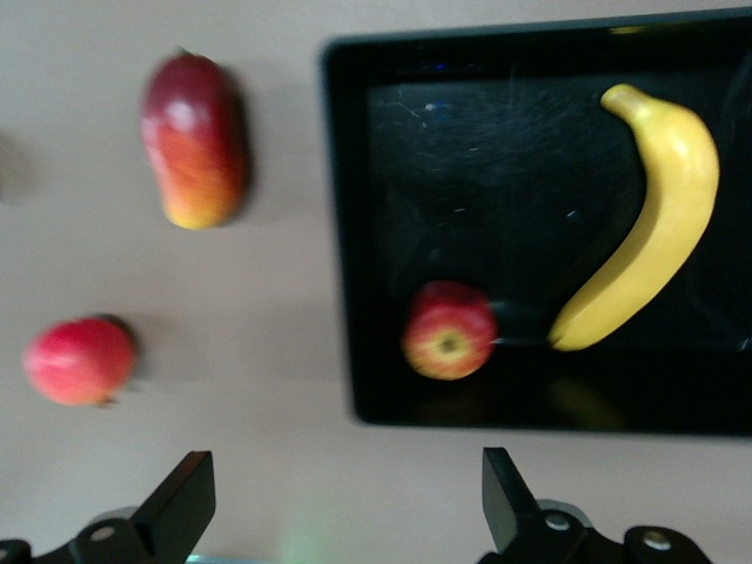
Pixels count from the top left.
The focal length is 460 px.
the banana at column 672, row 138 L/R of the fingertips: right
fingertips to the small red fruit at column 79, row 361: 0.328 m
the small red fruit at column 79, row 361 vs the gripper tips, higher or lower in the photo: higher
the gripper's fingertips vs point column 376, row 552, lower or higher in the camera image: higher
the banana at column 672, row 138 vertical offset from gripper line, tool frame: up 0.145 m
